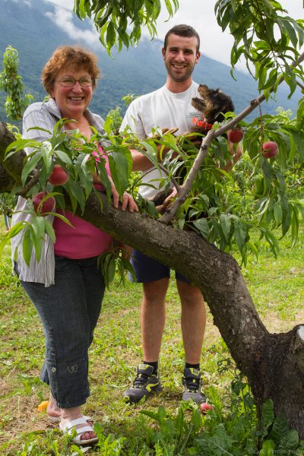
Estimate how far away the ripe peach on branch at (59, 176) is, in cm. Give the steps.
Edges: (57, 164), (57, 186)
Actual size ≈ 6.6 cm
Apparent size = 186 - 164 = 22 px
Focal length ≈ 500 px
Distance from the camera = focal length · actual size / apparent size = 500 · 6.6 / 22 = 150.0 cm
